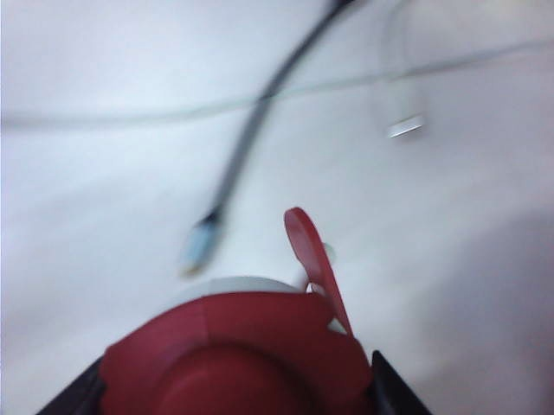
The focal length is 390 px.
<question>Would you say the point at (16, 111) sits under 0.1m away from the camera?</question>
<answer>No</answer>
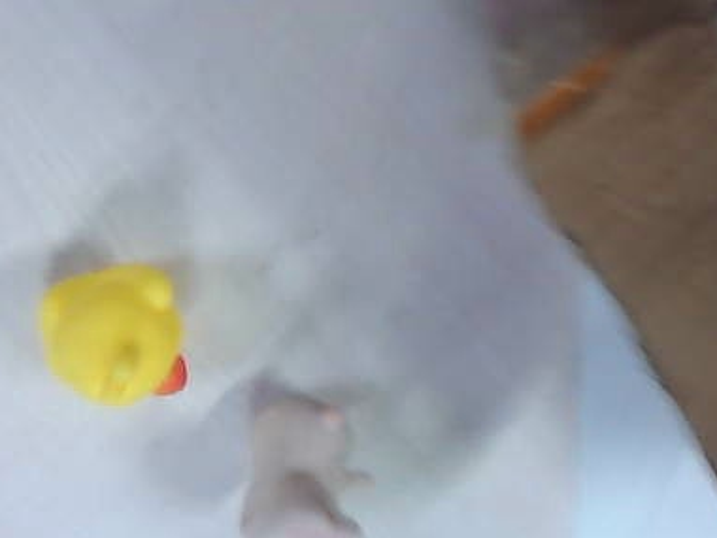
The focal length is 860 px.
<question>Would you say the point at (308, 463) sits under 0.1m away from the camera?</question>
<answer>No</answer>
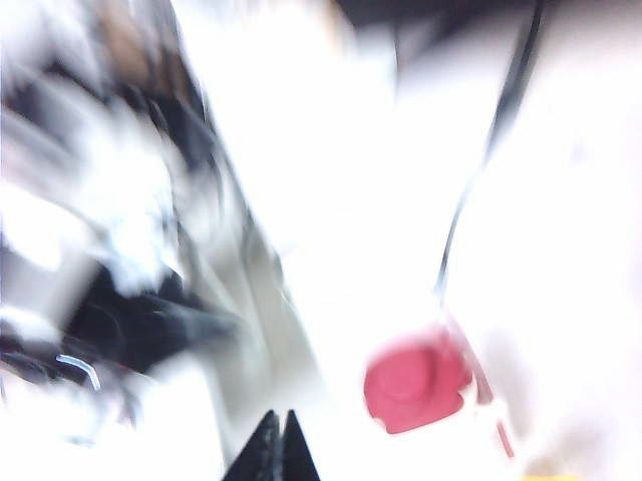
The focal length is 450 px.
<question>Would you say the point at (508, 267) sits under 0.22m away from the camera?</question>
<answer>No</answer>
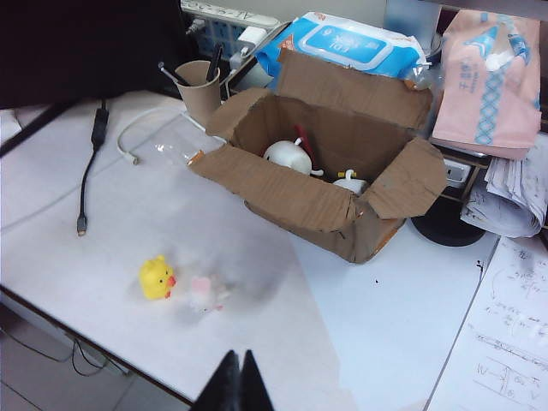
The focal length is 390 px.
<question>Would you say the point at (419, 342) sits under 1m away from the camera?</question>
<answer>Yes</answer>
